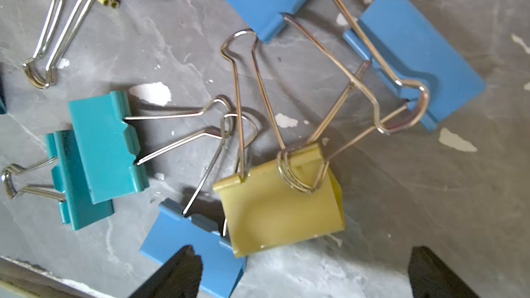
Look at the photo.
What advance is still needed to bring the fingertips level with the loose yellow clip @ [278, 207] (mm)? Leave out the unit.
17

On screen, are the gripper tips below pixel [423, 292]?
nope

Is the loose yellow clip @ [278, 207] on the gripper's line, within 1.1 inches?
yep

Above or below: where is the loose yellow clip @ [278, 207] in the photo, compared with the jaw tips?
above

